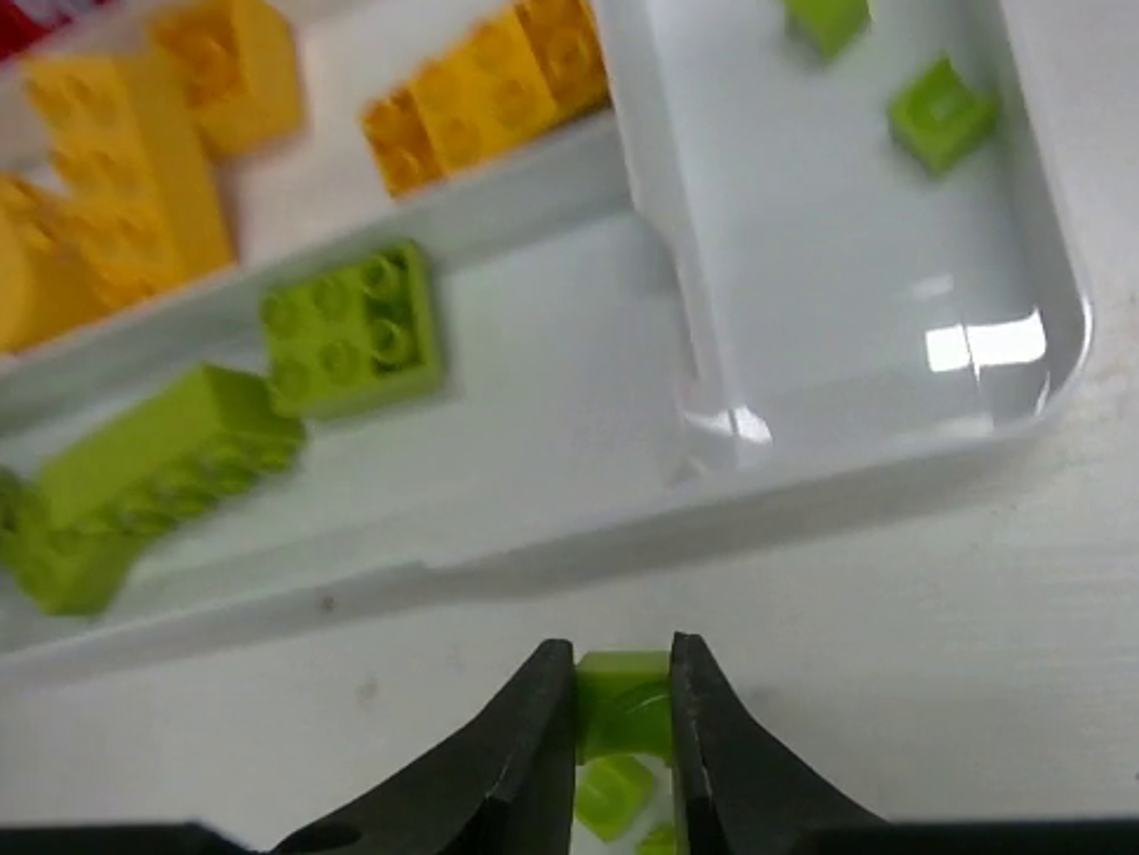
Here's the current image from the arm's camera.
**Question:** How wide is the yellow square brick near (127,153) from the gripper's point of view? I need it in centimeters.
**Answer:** 3.4 centimeters

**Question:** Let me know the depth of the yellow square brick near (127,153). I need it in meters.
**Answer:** 0.227 meters

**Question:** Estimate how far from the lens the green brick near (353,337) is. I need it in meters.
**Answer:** 0.226 meters

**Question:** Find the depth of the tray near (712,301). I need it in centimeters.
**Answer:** 21.7 centimeters

